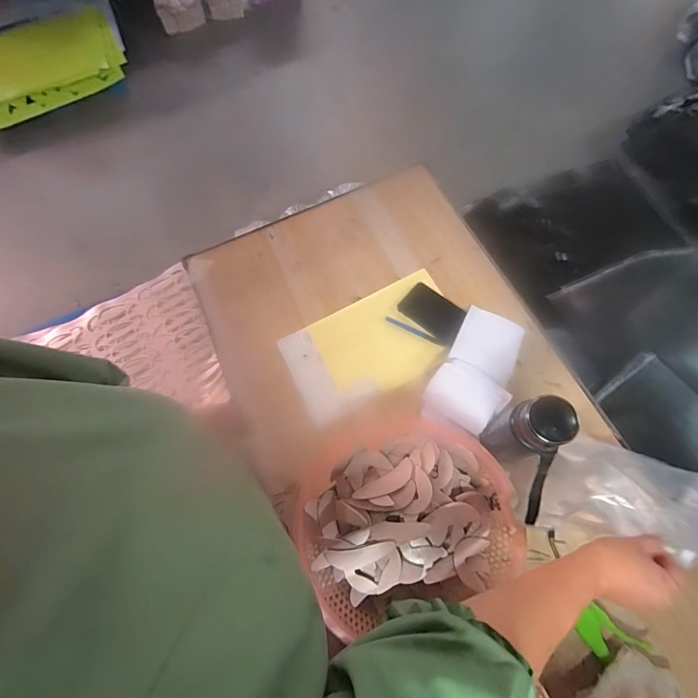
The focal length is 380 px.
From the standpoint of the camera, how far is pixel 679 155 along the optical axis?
176.5cm

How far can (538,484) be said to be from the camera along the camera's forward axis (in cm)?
54.6

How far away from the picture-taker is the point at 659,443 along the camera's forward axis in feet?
2.684

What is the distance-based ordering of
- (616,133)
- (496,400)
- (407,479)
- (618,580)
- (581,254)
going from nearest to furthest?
(618,580) → (407,479) → (496,400) → (581,254) → (616,133)

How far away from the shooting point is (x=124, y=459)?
0.822ft

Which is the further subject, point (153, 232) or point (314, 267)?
point (153, 232)

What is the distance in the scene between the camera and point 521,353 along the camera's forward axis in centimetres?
73.2

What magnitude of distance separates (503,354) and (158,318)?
1.312 meters

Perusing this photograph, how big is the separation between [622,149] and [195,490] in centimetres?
239.9

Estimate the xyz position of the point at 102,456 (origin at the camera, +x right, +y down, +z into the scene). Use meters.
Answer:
(-0.157, 0.068, 0.242)

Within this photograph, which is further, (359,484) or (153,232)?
(153,232)

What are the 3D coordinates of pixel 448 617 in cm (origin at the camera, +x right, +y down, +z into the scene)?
(8.6, 23.1, 32.7)

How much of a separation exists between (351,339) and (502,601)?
0.508 m

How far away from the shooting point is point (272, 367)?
76.4cm

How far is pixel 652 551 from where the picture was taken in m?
0.425

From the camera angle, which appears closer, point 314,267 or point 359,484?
point 359,484

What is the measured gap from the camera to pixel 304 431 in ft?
2.281

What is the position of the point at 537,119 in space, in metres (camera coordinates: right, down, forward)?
(0.930, -1.133, 1.876)

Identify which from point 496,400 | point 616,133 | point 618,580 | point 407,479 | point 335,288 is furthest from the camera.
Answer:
point 616,133

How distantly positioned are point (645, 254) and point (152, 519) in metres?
1.284

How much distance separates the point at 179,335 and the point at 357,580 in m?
1.185

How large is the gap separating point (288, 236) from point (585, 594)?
2.717 feet

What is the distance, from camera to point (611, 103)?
6.165ft
